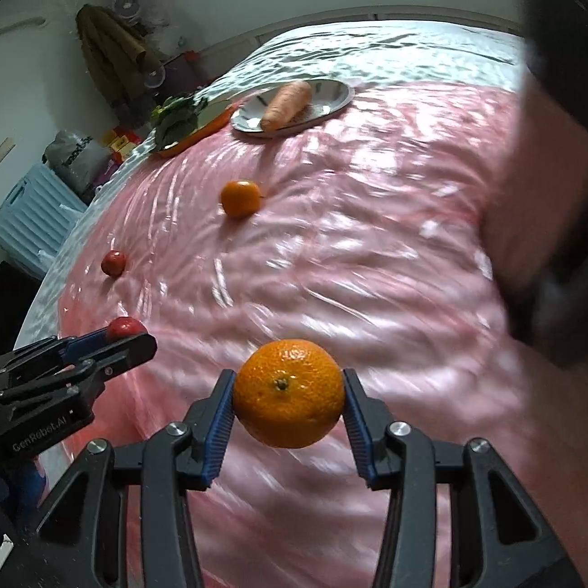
Hey, can you tell me if the largest orange seen at 289,395 is wider than 10cm? Reply YES or NO. NO
How does the largest orange seen at 289,395 compare with the red fruit seen at 123,327 in distance from the camera? Answer farther or closer. closer
In terms of the image's left and right, which way does the red fruit seen at 123,327 go to reach the largest orange seen at 289,395? right
